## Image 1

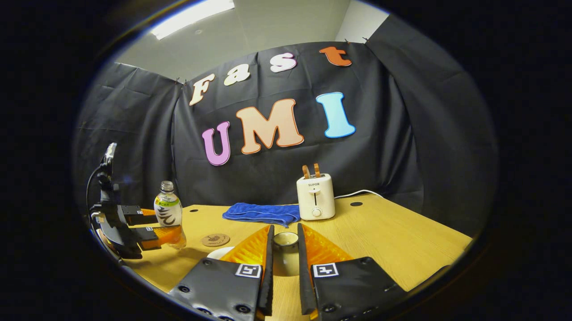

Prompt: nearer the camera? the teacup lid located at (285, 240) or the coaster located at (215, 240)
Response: The teacup lid.

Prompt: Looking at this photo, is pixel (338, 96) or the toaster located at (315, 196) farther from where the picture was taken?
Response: Pixel (338, 96).

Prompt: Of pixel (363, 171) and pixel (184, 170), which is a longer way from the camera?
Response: Pixel (184, 170).

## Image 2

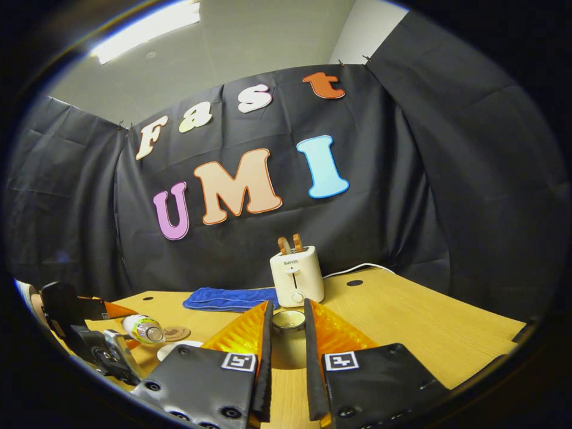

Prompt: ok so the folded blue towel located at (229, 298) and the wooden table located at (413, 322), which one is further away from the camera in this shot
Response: The folded blue towel.

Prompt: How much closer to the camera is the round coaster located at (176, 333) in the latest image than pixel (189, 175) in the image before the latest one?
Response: 59.8 cm.

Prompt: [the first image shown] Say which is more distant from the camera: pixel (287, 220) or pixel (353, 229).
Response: Pixel (287, 220).

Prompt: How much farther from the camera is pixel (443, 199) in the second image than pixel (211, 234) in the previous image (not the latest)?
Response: 16.5 cm.

